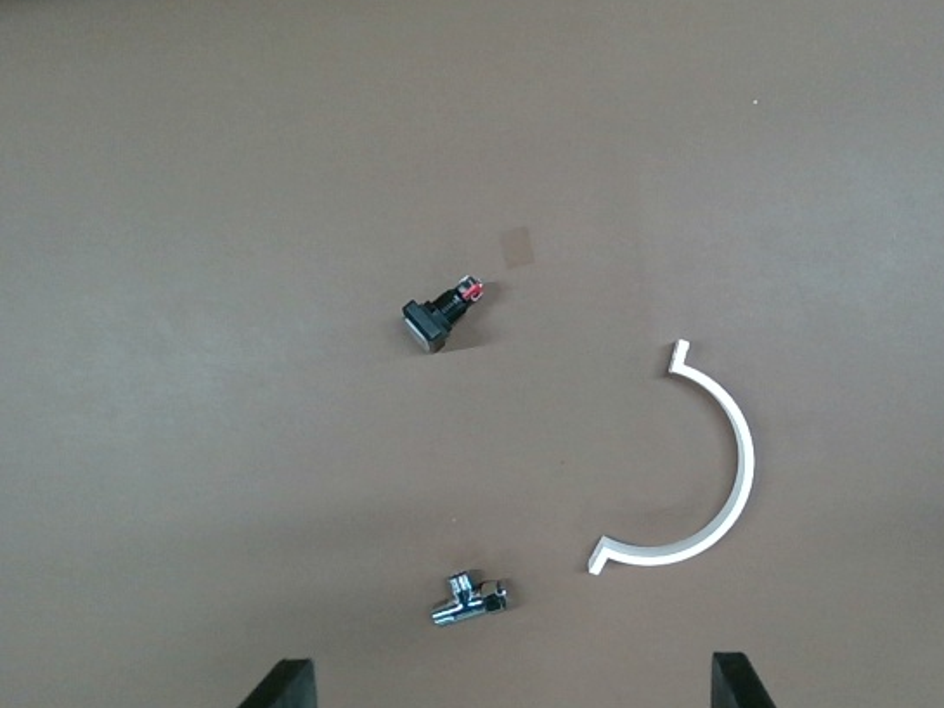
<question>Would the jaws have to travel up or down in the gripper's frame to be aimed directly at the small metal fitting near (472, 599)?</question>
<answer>down</answer>
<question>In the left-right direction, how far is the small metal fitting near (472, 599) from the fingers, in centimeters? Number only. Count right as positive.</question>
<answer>-6</answer>
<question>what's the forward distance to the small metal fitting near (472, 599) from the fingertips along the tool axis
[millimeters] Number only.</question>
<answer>362</answer>
